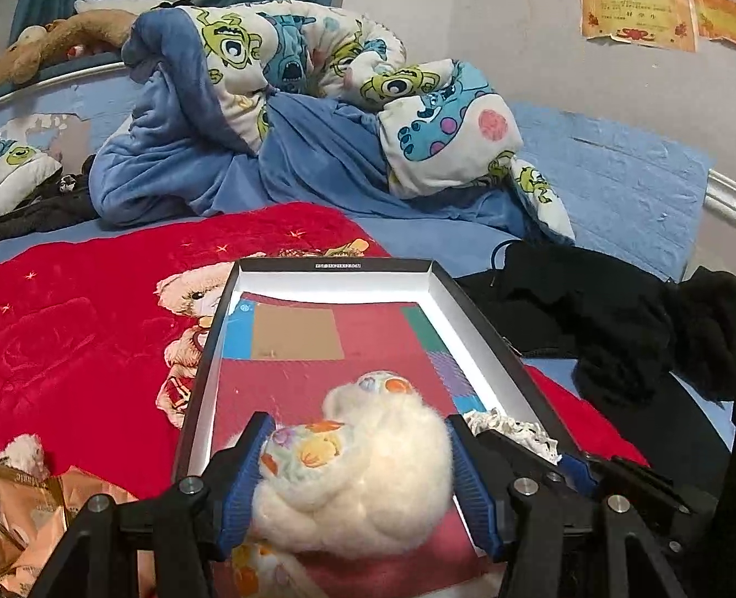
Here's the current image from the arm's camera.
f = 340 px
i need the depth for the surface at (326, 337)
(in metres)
Depth: 0.274 metres.
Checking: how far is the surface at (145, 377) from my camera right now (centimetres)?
About 20.9 centimetres from the camera.
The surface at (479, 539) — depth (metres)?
It's 0.066 metres away.
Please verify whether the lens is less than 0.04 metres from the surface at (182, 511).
No
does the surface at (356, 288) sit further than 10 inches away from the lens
Yes
